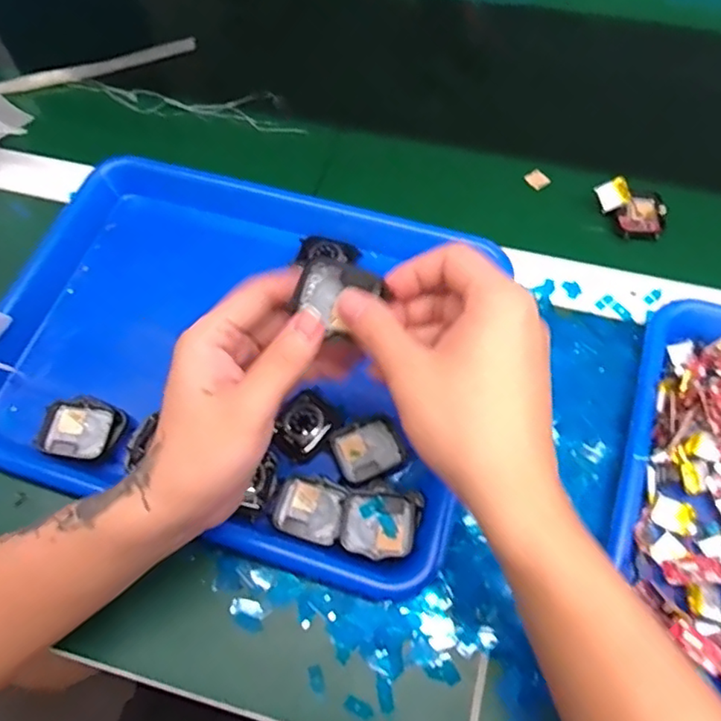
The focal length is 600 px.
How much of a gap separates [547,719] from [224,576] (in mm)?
196

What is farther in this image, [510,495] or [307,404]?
[307,404]

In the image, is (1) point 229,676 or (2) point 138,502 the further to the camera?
(1) point 229,676

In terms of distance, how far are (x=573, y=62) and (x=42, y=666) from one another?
4.066ft

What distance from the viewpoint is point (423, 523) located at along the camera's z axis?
0.349m

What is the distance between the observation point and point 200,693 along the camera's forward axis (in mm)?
336

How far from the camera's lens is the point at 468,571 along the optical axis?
35.2 centimetres

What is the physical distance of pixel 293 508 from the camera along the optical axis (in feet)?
1.205

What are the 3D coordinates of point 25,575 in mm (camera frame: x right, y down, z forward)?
(-164, 105, 292)

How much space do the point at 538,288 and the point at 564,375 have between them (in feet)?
0.225

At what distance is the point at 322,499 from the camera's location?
1.215 ft

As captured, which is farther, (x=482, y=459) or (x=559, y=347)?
(x=559, y=347)

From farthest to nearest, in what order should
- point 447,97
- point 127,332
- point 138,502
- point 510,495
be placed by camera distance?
1. point 447,97
2. point 127,332
3. point 138,502
4. point 510,495

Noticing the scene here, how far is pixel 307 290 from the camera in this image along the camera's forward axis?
29.1cm

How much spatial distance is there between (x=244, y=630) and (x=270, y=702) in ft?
0.133

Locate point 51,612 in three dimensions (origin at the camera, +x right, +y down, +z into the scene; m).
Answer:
(-0.153, 0.125, 0.296)

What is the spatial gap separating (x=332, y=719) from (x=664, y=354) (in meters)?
0.299

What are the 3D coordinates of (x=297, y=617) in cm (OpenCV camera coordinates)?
(-3.7, 15.0, 34.9)

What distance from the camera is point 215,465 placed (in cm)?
27.1

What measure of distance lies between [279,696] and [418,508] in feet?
0.424

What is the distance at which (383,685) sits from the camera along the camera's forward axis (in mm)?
333

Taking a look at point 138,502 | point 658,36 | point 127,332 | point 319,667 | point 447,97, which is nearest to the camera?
point 138,502

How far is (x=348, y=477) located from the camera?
0.373 meters
